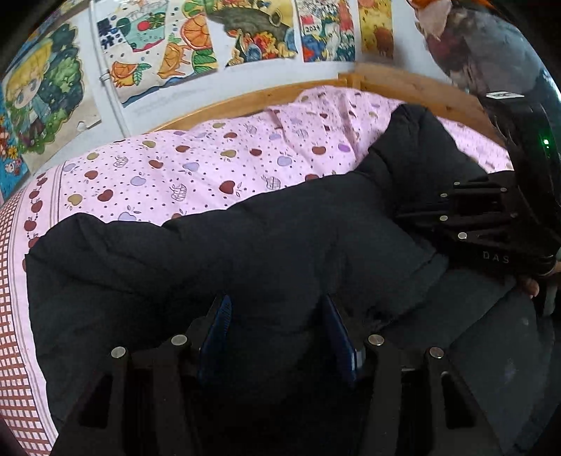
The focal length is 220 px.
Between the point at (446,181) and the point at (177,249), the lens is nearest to the point at (177,249).
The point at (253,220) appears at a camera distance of 0.142m.
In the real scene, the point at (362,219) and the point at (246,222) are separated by 0.080m, point to point.
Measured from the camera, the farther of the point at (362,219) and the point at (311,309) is the point at (362,219).
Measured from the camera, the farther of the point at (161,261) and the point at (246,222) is the point at (246,222).
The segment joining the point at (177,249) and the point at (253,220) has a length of 0.053m.
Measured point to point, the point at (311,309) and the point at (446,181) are 0.182m apart.
